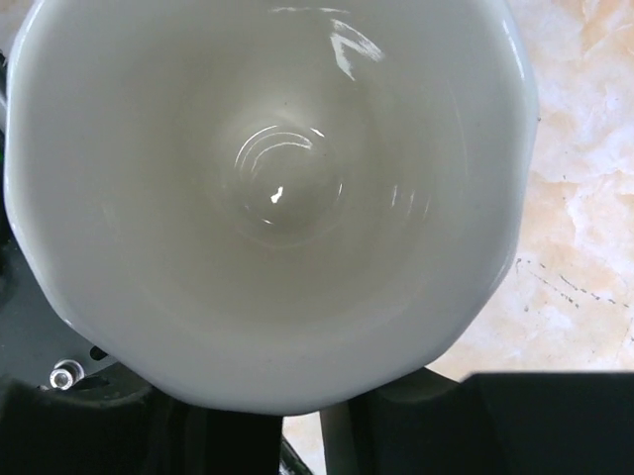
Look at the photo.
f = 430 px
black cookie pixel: not found
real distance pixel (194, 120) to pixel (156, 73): 1.8 cm
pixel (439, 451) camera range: 4.4 cm
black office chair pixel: not in view
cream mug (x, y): (278, 198)
